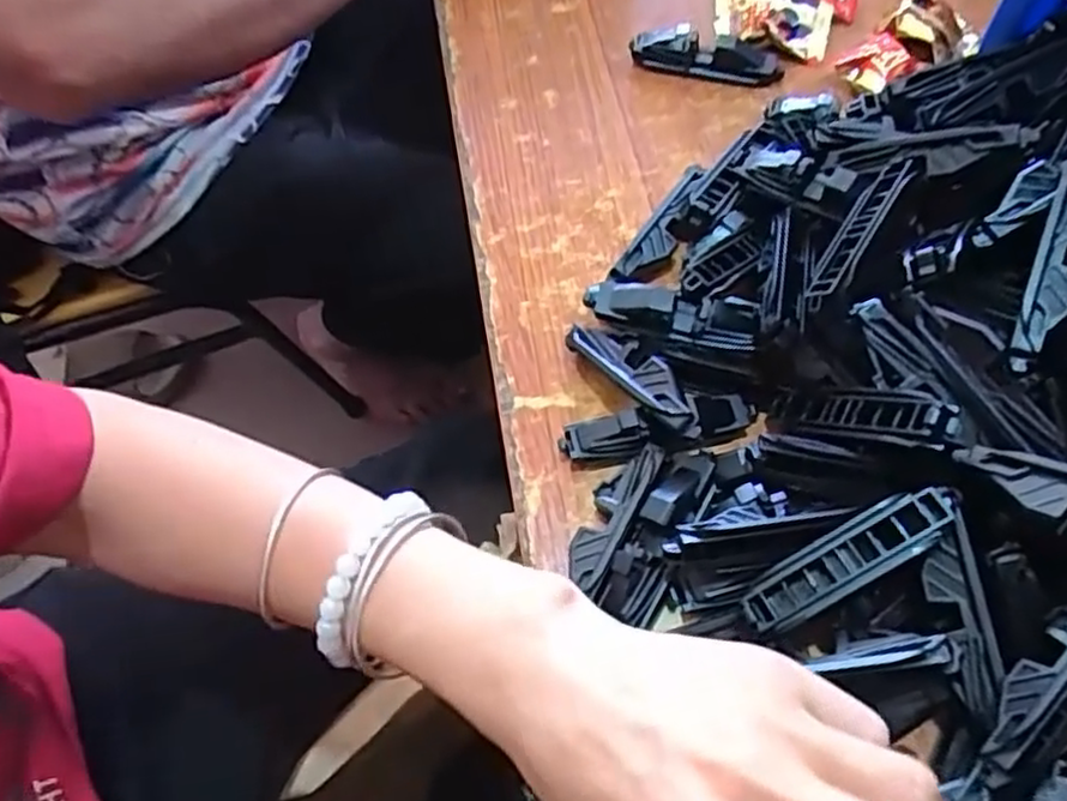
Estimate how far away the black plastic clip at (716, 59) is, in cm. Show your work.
Edges: (629, 43), (783, 69)
Actual size ≈ 8.5 cm
Apparent size = sqrt((783 - 629)^2 + (69 - 43)^2) = 156 px
Focal length ≈ 810 px
Distance from the camera = focal length * actual size / apparent size = 810 * 8.5 / 156 = 44.1 cm
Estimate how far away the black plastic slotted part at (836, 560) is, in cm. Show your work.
Edges: (746, 617), (952, 498)
Actual size ≈ 8.2 cm
Apparent size = sqrt((952 - 746)^2 + (617 - 498)^2) = 238 px
Distance from the camera = focal length * actual size / apparent size = 810 * 8.2 / 238 = 27.9 cm
